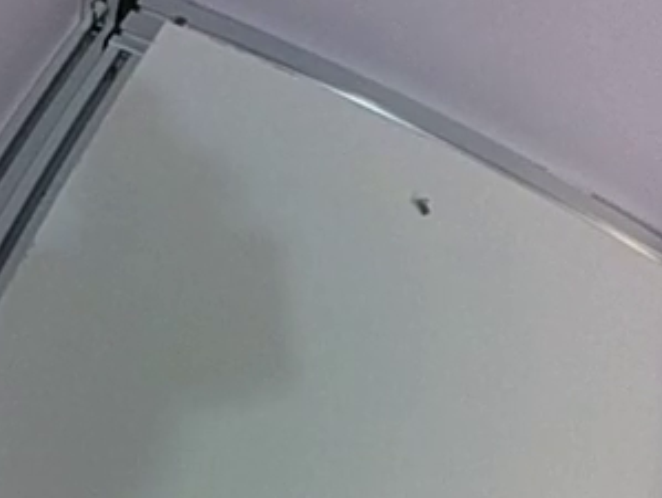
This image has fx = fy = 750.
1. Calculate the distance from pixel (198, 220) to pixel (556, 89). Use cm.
27.2 cm
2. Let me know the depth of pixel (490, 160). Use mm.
557 mm
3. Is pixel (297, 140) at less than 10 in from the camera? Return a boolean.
False
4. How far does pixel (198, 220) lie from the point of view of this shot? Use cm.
44.2 cm
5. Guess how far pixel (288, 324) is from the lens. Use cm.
42.9 cm
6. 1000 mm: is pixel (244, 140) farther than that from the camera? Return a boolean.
False
